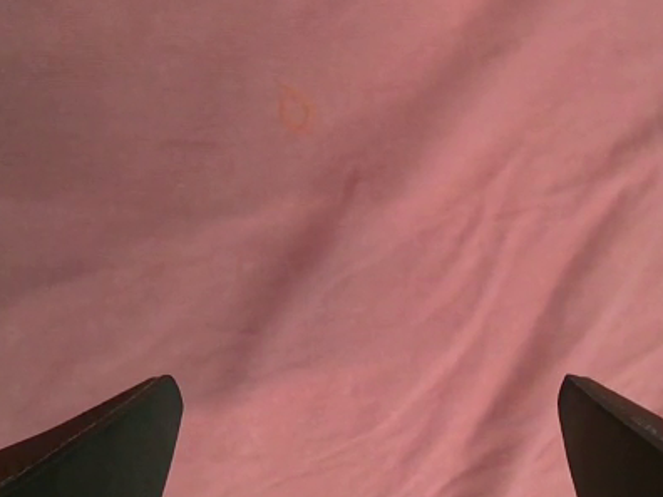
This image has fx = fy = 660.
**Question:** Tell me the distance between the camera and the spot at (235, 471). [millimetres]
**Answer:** ~214 mm

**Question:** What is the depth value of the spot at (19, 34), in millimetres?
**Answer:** ~163 mm

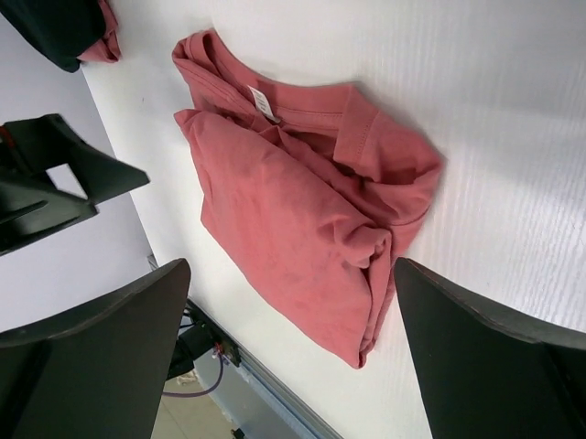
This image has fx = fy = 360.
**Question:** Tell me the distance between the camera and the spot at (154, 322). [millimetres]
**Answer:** ~113 mm

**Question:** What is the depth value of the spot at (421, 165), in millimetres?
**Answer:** ~224 mm

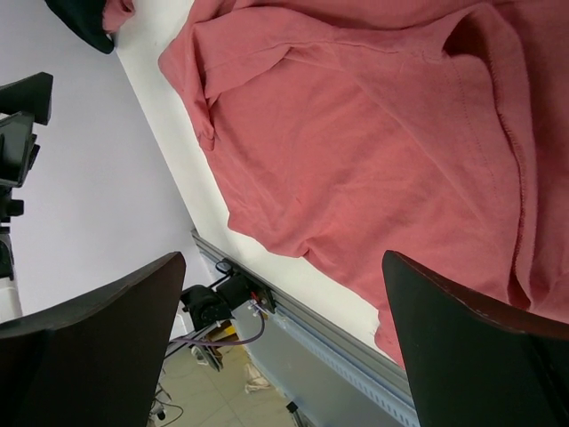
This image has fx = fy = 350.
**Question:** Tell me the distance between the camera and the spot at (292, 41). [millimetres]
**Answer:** ~282 mm

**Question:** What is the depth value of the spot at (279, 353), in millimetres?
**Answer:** ~862 mm

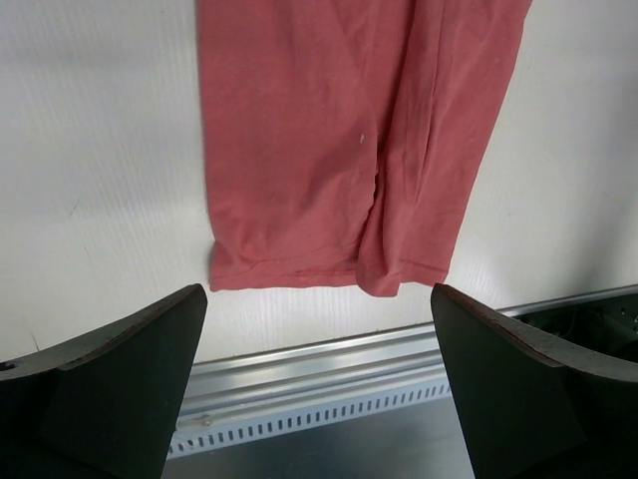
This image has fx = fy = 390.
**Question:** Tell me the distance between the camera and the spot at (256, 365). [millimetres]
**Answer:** ~405 mm

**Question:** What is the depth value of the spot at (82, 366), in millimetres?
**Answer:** ~77 mm

